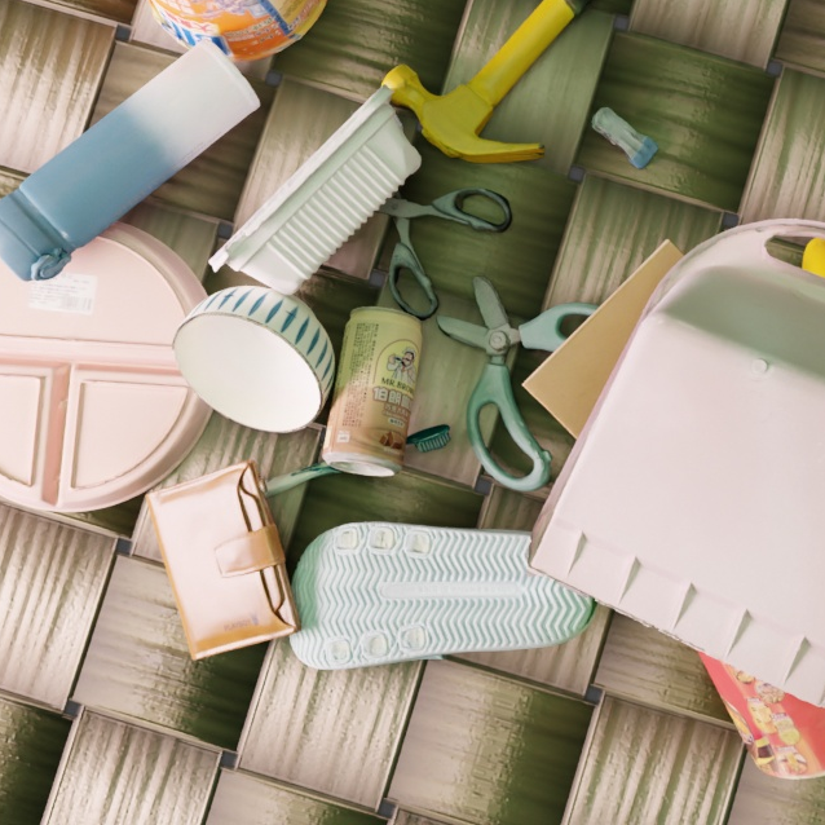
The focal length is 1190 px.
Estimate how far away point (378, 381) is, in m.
0.84
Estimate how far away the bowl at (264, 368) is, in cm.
87.2
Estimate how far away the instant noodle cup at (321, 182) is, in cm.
85.7
